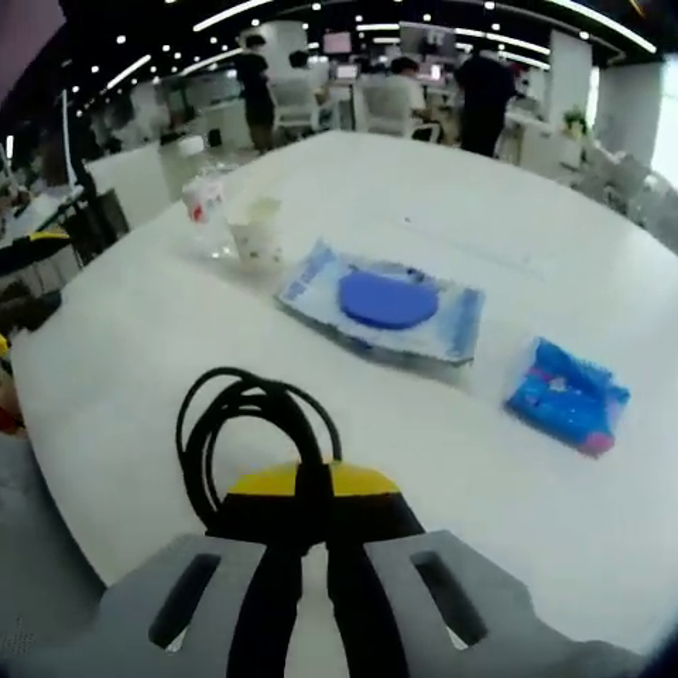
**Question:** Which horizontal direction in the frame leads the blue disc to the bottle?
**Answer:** left

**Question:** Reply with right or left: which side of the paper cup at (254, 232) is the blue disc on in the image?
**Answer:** right

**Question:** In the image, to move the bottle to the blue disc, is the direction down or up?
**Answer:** down

